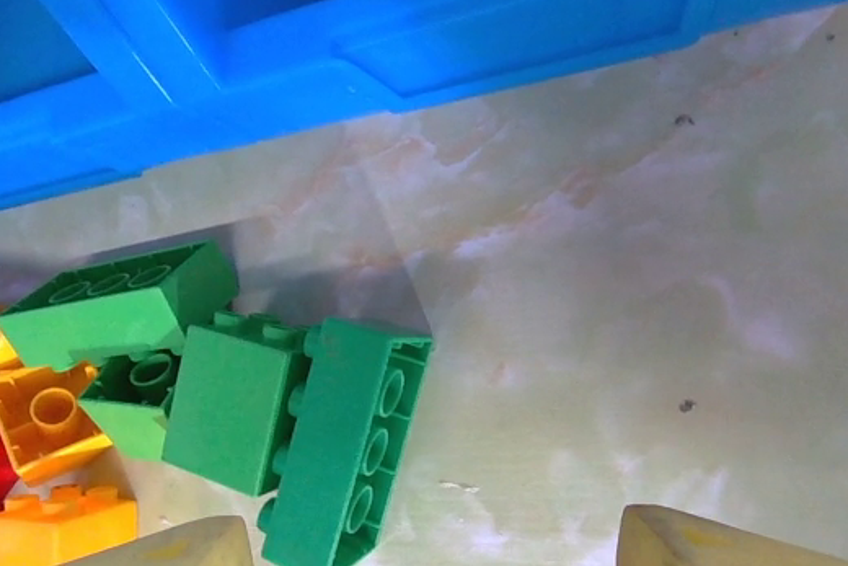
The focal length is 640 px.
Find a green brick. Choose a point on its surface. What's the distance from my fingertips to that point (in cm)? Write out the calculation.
Where the fingertips would meet: pixel (434, 541), depth ~ 9.3 cm
Green brick: pixel (245, 364), depth ~ 16.4 cm
Ahead = object depth - fingertip depth = 16.4 - 9.3 = 7.1 cm
Right of the fingertips ~ -4.7 cm
Down from the fingertips ~ -1.8 cm
Distance = sqrt(ahead**2 + right**2 + down**2) = sqrt(7.1**2 + (-4.7)**2 + (-1.8)**2) = 8.7 cm
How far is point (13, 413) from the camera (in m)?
0.20
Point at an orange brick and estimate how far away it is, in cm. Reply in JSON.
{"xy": [38, 535], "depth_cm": 18.5}
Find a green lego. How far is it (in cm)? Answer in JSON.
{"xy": [322, 524], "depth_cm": 15.4}
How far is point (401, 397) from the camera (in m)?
0.18
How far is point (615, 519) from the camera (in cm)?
16.1
